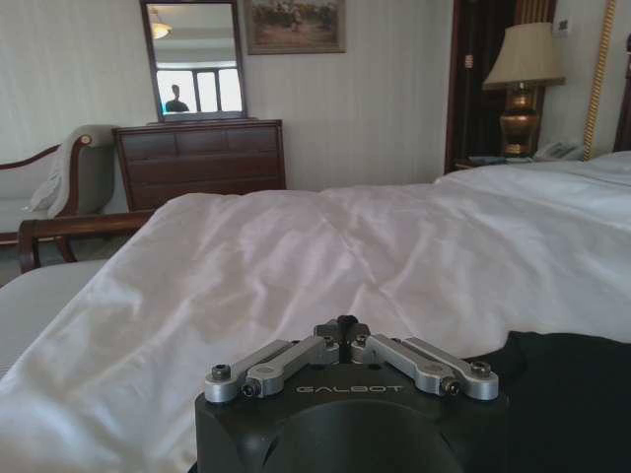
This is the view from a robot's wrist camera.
**Question:** I'd like the distance from the camera to the point at (491, 101).
**Answer:** 3.36m

**Question:** I'd like the distance from the camera to the point at (130, 24).
**Answer:** 2.86m

**Question:** I'd like the distance from the camera to the point at (41, 292).
**Answer:** 1.09m

**Question:** I'd like the distance from the camera to the point at (508, 72).
**Answer:** 2.17m

